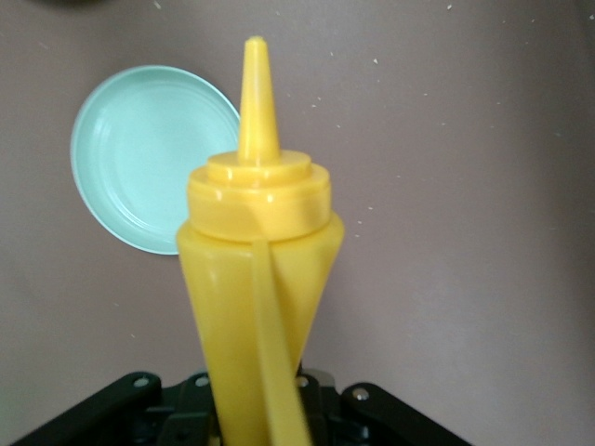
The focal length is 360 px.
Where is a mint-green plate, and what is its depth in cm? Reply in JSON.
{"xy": [152, 124], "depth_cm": 39.6}
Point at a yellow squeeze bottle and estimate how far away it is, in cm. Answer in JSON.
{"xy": [261, 236], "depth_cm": 8.2}
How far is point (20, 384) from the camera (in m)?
0.483
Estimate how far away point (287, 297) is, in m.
0.083
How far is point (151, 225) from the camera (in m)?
0.417
